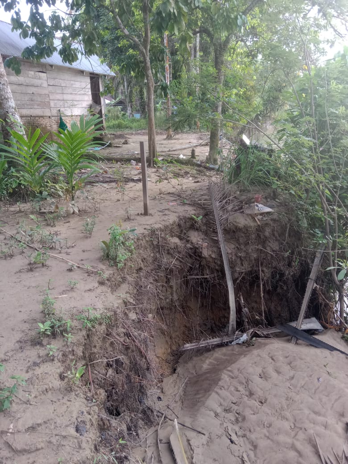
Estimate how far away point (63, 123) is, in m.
8.727
